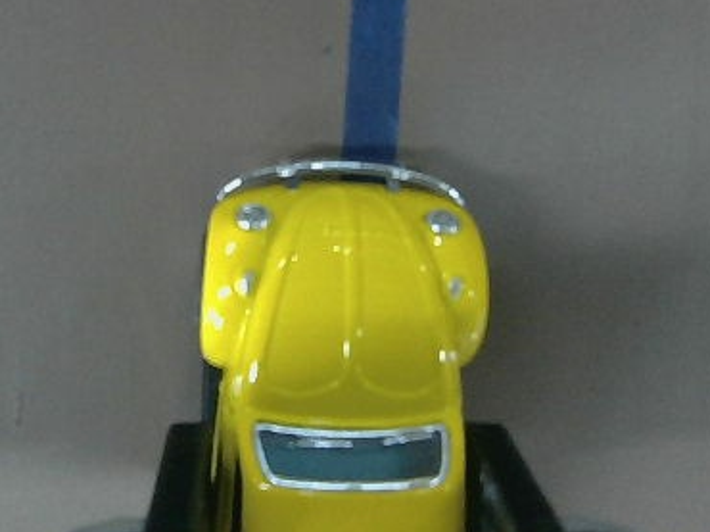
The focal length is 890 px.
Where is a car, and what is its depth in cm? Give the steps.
Pixel: (344, 279)
Opposite edges: (212, 386), (462, 390)
Size in the image = √((462 − 212)² + (390 − 386)²) = 250 px
Physical size ≈ 3.9 cm
Distance from the camera = focal length × physical size / size in the image = 890 × 3.9 / 250 = 13.9 cm
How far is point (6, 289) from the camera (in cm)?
16.2
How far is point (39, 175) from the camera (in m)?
0.16
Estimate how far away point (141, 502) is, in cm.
16.8
